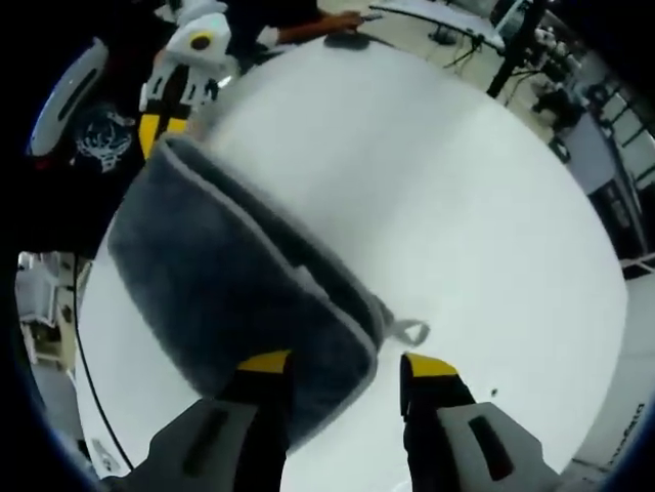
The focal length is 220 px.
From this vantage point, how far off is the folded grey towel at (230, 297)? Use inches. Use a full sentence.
The depth of the folded grey towel at (230, 297) is 6.2 in.
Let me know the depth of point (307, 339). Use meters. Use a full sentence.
Point (307, 339) appears at a camera distance of 0.151 m.
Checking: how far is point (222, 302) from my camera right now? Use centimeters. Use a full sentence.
The distance from the camera to point (222, 302) is 15.7 cm.
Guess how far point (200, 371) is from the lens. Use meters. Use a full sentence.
Looking through the camera, point (200, 371) is about 0.146 m away.
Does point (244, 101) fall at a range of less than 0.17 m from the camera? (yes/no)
no
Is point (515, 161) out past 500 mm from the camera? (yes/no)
no
